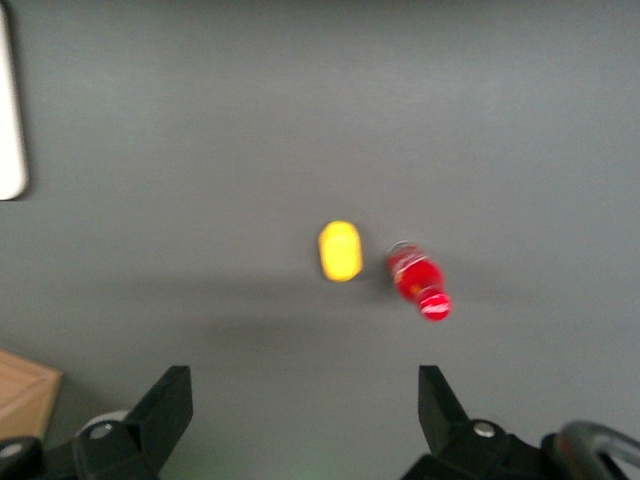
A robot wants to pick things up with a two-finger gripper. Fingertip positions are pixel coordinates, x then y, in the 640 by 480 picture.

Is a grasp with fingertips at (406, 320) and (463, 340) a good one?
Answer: No

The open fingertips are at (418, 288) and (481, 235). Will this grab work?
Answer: No

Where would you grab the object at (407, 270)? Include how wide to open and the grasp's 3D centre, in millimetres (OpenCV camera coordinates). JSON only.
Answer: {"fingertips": [[403, 304], [446, 274]], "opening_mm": 52, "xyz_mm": [99, 48, 379]}

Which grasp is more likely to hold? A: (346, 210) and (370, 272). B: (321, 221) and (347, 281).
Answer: B

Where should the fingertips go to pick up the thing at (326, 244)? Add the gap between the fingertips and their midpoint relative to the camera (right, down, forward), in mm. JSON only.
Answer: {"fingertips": [[316, 252], [362, 252]], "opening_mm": 62, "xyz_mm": [20, 16, 516]}

